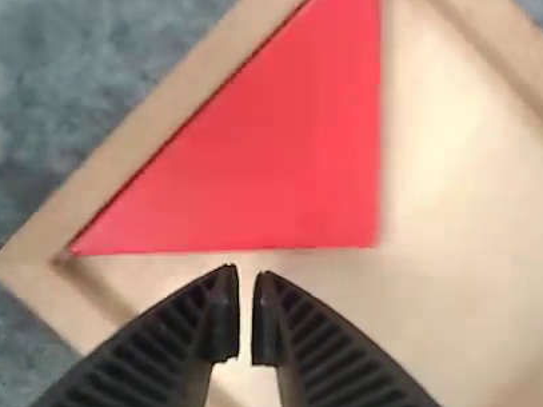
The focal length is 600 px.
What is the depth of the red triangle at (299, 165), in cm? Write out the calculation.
True size ≈ 4.9 cm
Endpoints: (220, 88), (374, 237)
Size in pixels = √((374 - 220)² + (237 - 88)²) = 214 px
Depth = focal length · true size / size in pixels = 600 · 4.9 / 214 = 13.7 cm
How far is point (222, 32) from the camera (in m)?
0.131
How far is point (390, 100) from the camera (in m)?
0.139
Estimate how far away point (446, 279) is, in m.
0.145
